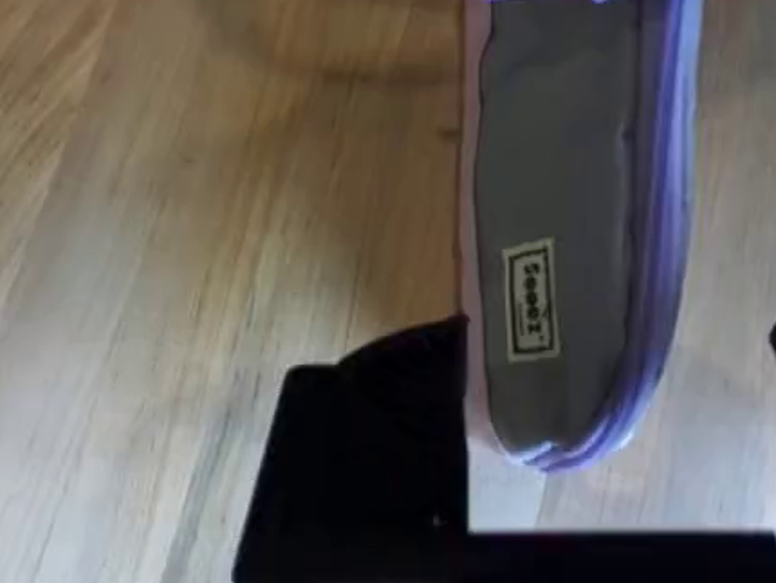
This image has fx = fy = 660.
### I want to know how far the small label at pixel (531, 284) is from the camera.
[A] 12.2 cm
[B] 21.7 cm
[C] 38.5 cm
[D] 68.3 cm
B

### How much does the small label at pixel (531, 284) measure along its longest side?
[A] 15.8 cm
[B] 3.8 cm
[C] 7.8 cm
[D] 1.9 cm
B

